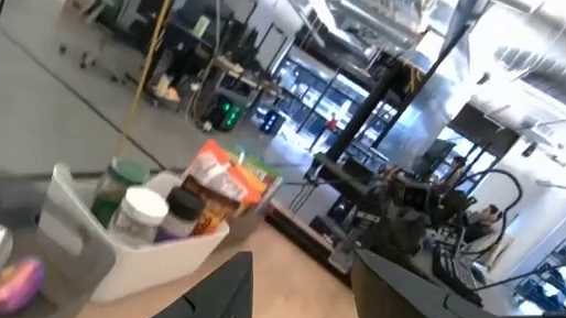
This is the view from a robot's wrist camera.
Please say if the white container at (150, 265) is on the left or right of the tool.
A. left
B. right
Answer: A.
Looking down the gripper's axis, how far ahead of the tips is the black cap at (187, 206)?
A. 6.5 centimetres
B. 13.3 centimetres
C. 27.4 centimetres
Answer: C.
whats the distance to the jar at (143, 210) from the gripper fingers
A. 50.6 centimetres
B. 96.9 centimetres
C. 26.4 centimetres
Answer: C.
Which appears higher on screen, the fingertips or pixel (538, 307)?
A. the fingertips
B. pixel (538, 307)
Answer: A.
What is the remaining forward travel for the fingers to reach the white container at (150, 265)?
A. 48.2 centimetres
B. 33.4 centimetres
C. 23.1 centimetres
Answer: C.
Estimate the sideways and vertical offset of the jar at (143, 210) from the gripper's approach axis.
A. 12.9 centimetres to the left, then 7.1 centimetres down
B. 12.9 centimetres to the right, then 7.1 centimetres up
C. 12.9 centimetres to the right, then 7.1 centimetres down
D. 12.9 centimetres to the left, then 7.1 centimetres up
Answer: A.
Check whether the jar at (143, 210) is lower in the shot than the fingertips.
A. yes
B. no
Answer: B.
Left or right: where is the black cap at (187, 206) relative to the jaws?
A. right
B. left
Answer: B.
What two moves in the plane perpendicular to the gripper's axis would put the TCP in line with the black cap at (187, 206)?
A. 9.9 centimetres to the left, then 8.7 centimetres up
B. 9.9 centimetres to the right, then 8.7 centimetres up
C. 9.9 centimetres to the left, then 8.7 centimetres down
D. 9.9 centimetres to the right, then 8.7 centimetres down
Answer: C.
